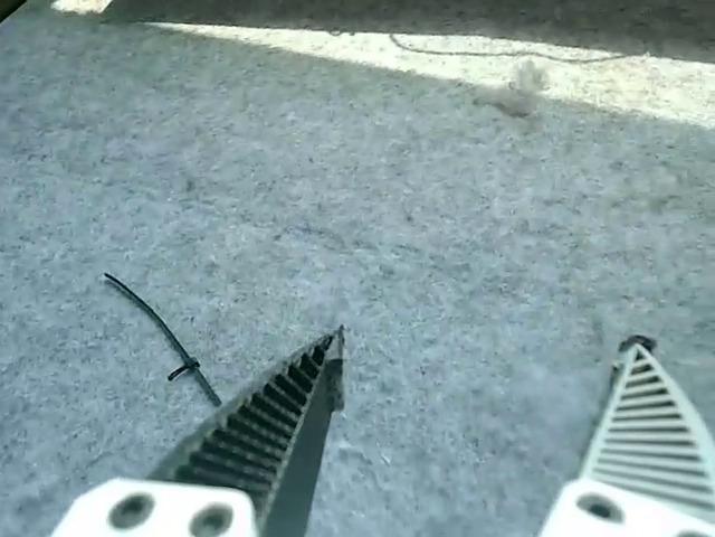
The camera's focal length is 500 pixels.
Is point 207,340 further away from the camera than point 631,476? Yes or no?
Yes.
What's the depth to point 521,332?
21.6 cm, roughly.
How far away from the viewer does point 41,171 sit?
The camera is 31.0 cm from point 41,171.
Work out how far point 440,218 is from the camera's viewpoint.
Somewhere near 25.5 cm.
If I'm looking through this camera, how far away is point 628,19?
Depth: 32.4 cm.
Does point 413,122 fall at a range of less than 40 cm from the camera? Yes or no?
Yes.
